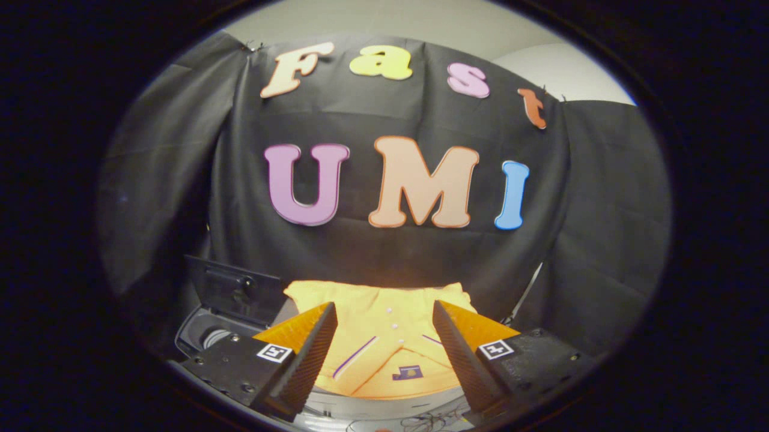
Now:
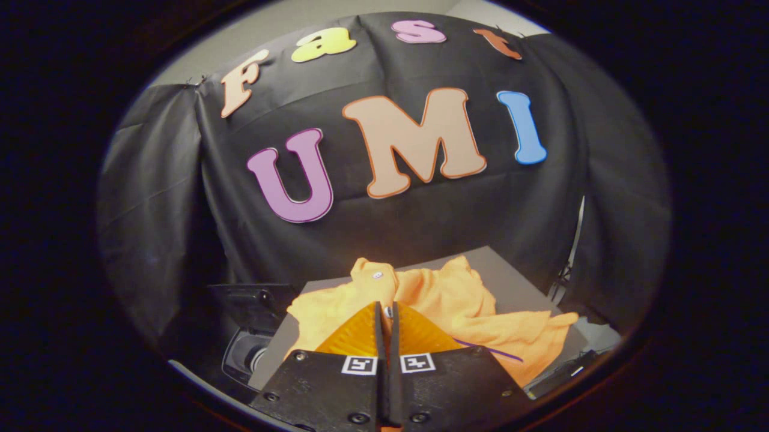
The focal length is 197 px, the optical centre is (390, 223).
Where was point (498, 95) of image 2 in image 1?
[504, 164]
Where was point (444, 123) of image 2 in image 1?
[450, 179]
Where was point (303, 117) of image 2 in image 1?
[337, 130]
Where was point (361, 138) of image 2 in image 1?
[381, 172]
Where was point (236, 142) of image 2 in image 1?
[263, 126]
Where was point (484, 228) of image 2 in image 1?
[448, 271]
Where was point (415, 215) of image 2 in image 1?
[398, 246]
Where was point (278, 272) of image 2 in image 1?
[254, 260]
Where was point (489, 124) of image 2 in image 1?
[485, 189]
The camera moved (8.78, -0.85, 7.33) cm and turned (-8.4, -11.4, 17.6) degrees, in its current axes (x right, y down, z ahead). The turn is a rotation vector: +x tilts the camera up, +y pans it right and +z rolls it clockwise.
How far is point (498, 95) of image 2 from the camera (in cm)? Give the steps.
In image 1: (504, 164)
Lens distortion: too large to triangulate
Depth ≈ 39.9 cm
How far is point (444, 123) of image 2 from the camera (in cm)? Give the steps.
In image 1: (450, 179)
Lens distortion: too large to triangulate
Depth ≈ 43.6 cm
